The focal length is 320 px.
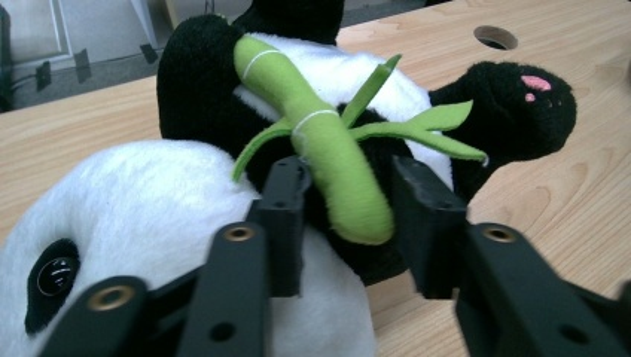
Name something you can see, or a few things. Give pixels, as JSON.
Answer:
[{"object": "green bamboo stalk", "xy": [328, 140]}]

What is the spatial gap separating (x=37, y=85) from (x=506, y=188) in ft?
5.041

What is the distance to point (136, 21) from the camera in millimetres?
1461

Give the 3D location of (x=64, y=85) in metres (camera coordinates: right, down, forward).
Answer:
(-0.933, -0.347, 1.190)

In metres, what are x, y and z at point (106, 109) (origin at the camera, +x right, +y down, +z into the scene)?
(-0.168, -0.056, 0.257)

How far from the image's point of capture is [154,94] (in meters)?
0.271

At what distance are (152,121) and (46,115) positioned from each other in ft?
0.270

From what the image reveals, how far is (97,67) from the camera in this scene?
1.264 m

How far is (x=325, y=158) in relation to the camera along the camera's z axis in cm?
9.8

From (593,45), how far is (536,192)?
0.257 metres

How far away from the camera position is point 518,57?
34.0 cm

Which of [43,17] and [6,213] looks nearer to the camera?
[6,213]

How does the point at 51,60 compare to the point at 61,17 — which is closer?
the point at 51,60

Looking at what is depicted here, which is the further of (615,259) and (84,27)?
(84,27)

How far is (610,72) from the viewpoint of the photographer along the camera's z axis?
1.098 ft

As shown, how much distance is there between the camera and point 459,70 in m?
0.319

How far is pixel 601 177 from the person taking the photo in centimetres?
24.8

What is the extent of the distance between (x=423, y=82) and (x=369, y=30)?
95mm
